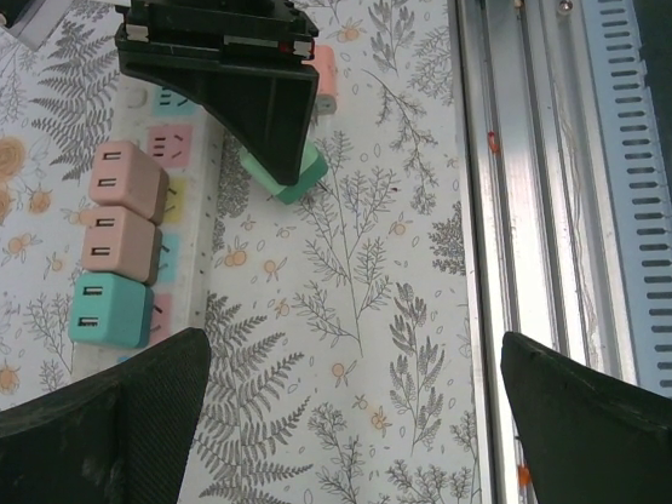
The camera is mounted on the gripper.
Operator: To back away from the teal plug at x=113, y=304, should the gripper move toward the right or left side of the image?
Robot: right
Operator: From the camera's view, which side of the blue outlet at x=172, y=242, left or right, is farther from the gripper?
Robot: left
